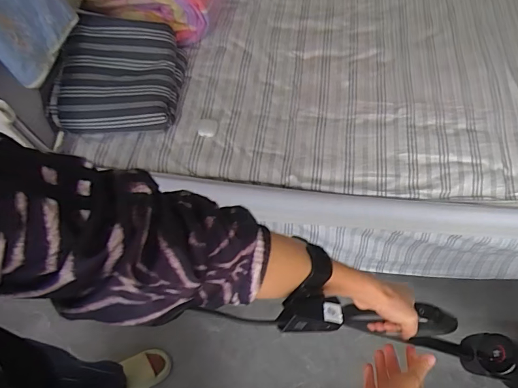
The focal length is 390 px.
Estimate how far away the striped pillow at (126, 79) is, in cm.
96.2
